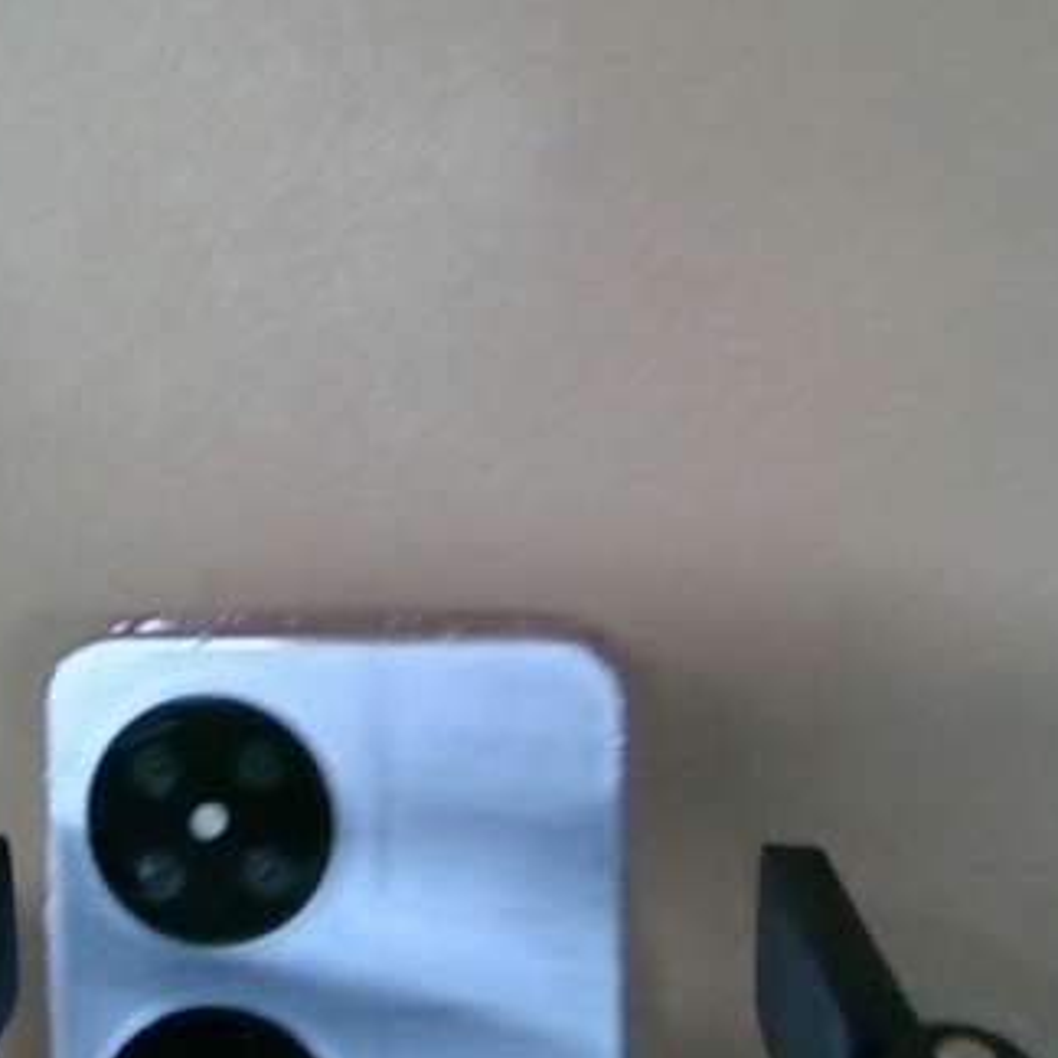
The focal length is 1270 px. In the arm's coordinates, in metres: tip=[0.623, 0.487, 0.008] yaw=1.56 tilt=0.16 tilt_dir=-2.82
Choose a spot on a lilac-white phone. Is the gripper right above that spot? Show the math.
Lilac-white phone: at (341, 915)
Going straight down, the gripper lands at: (398, 876)
Offset right in the picture ≈ -0.006 m
Offset up in the picture ≈ -0.002 m
Picture right, in the arm's axes = (cos(yaw), sin(yaw)) = (cos(1.56), sin(1.56)) = (0.011, 1.000)
Picture up, in the arm's axes = (-sin(yaw), cos(yaw)) = (-1.000, 0.011)
Move = offset right · picture right + offset up · picture up = -0.006 · (0.011, 1.000) + (-0.002) · (-1.000, 0.011) = (0.002, -0.006) m
Target = tip + move = (0.623, 0.487) + (0.002, -0.006) = (0.625, 0.481) m
Distance to move = √(0.002² + (-0.006)²) = 0.006 m
Lined up (within 0.02 m)? 0.006 < 0.02, so yes
